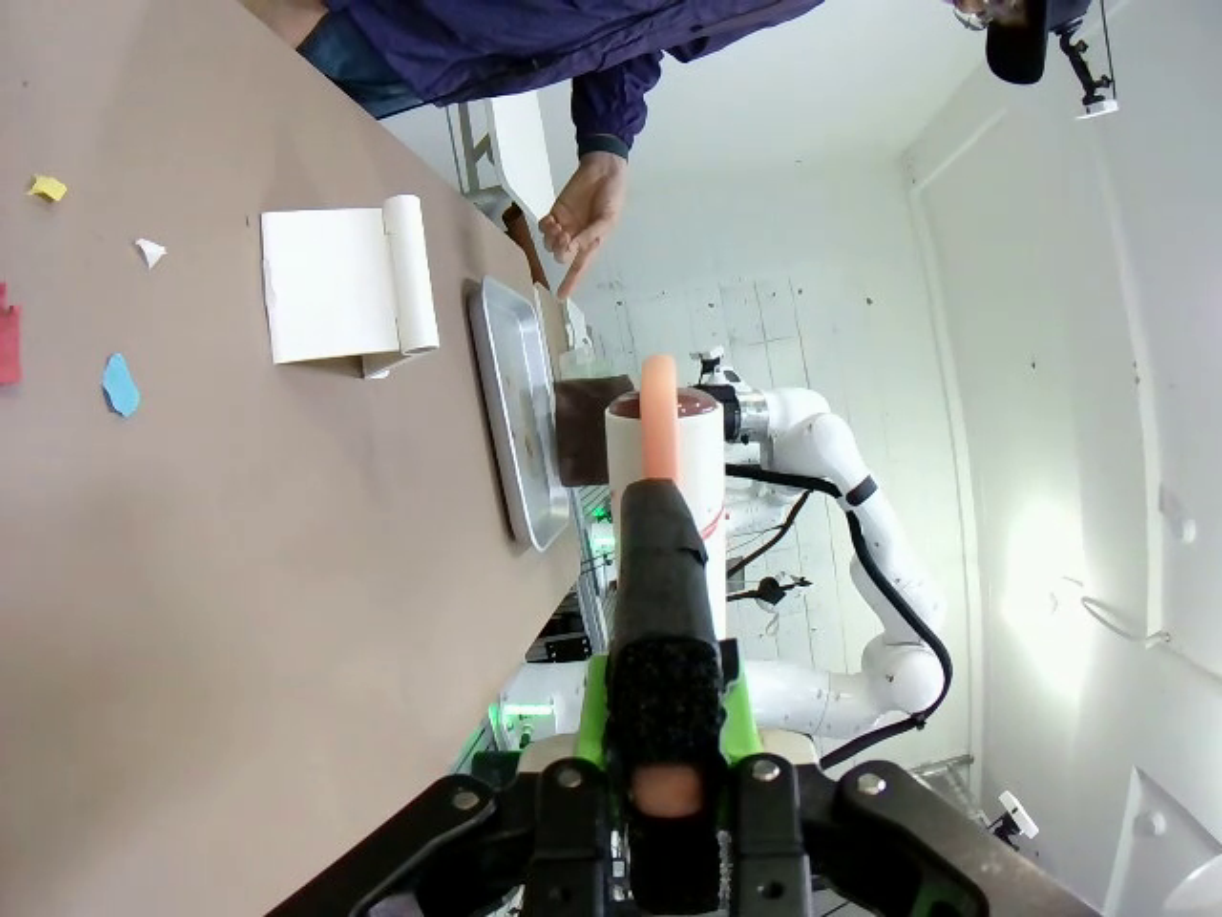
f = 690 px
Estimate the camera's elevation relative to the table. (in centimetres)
The camera is at 24.5 cm.
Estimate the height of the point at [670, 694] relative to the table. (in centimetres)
It's 23.5 cm up.
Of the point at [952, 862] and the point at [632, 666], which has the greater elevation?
It's the point at [952, 862].
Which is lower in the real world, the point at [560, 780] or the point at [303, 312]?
The point at [303, 312] is lower.
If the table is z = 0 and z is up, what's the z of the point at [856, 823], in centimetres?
Its height is 26.0 cm.
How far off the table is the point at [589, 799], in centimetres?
Its height is 22.3 cm.
